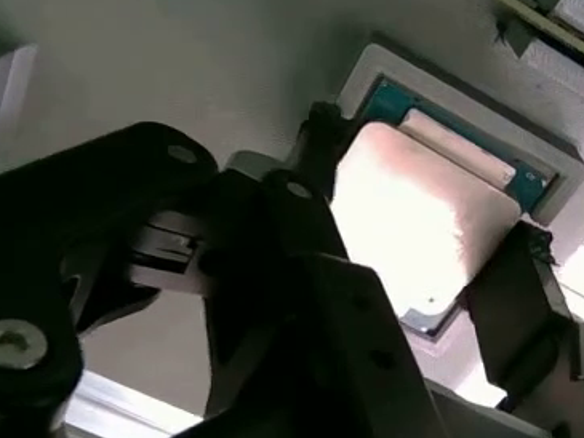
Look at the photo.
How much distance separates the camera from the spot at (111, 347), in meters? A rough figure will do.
0.20 meters

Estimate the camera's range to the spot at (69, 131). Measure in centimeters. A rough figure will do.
17 centimeters

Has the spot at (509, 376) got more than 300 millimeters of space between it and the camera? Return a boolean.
false

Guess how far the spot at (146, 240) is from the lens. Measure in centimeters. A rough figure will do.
10 centimeters

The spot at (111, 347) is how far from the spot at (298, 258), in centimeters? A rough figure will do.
13 centimeters

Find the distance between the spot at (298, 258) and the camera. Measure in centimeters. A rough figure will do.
9 centimeters

